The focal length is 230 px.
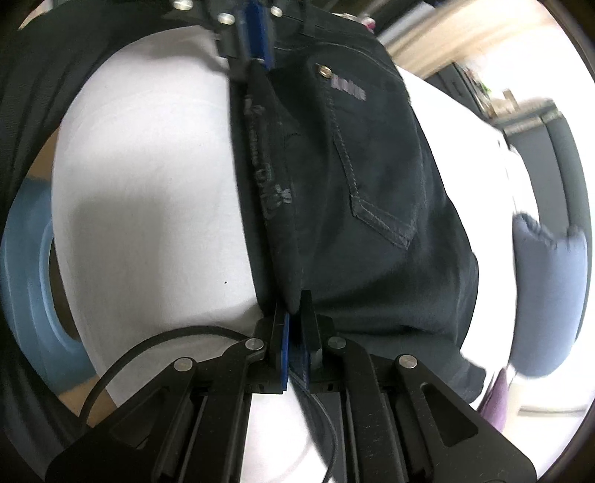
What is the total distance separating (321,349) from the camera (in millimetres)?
73

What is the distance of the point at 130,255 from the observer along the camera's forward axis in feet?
0.353

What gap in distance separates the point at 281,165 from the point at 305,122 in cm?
5.0

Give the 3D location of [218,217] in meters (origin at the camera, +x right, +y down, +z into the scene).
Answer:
(-0.045, -0.015, 0.132)

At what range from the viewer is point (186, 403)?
0.049 m

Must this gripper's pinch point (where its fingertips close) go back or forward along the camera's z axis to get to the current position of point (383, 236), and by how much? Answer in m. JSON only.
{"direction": "forward", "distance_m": 0.029}

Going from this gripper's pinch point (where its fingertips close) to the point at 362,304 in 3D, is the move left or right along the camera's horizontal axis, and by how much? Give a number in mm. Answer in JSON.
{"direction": "right", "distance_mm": 45}

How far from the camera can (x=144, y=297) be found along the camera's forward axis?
108mm

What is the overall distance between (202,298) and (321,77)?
0.623 ft

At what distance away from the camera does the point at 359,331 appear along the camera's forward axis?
0.146 m

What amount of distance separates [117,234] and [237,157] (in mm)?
90

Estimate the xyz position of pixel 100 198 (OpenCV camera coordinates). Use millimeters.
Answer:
(-116, -26, 101)

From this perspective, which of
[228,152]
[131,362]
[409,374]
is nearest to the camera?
[409,374]

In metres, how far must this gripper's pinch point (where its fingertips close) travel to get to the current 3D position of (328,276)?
0.029

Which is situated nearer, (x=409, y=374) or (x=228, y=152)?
(x=409, y=374)

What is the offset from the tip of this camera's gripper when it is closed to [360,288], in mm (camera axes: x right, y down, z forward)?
(44, -6, 18)

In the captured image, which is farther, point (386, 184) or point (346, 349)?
point (386, 184)

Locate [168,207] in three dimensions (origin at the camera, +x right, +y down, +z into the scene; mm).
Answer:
(-73, -20, 120)

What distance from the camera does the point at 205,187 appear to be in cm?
13.1

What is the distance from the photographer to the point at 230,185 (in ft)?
0.451

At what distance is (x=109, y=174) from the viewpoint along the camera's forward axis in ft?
0.341

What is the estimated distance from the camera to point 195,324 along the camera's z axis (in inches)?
4.66

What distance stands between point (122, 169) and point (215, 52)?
0.129 metres

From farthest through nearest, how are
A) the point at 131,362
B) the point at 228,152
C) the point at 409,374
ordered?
1. the point at 228,152
2. the point at 131,362
3. the point at 409,374

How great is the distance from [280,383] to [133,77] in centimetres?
21.5
